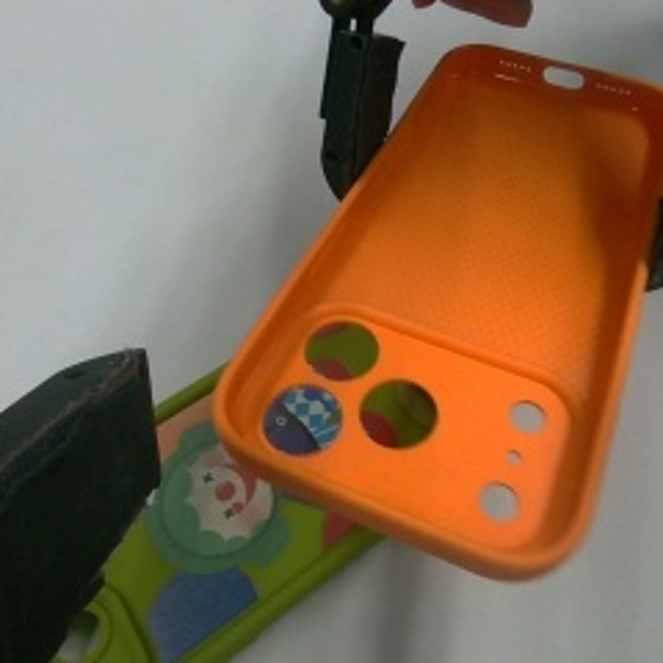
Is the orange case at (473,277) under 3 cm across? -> Nope.
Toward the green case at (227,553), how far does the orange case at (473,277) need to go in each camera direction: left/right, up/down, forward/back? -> 6.8 cm left; 7.7 cm down; 2.0 cm forward.
